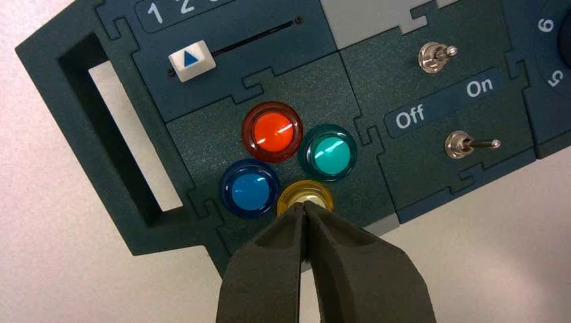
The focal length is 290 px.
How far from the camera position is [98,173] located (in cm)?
14.9

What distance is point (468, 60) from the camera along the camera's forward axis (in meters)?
0.169

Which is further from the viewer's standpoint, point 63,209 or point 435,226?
point 435,226

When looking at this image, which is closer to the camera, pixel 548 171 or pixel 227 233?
pixel 227 233

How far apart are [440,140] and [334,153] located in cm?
6.9

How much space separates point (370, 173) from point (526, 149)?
10.5 centimetres

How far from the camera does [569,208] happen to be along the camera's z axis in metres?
0.297

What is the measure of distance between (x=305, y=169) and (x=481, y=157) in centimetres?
11.2

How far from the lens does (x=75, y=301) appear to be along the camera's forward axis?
0.800 feet

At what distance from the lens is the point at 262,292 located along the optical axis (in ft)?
0.229

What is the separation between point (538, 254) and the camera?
30.1cm

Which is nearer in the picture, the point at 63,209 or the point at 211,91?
the point at 211,91

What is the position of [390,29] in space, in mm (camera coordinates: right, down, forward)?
(58, -74, 160)

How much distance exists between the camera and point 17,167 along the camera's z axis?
0.719 feet

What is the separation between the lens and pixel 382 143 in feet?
0.554

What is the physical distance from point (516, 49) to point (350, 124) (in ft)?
0.362

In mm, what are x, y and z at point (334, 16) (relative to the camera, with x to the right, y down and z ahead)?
(27, -78, 154)

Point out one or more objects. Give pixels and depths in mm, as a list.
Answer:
- blue button (250, 189): 154 mm
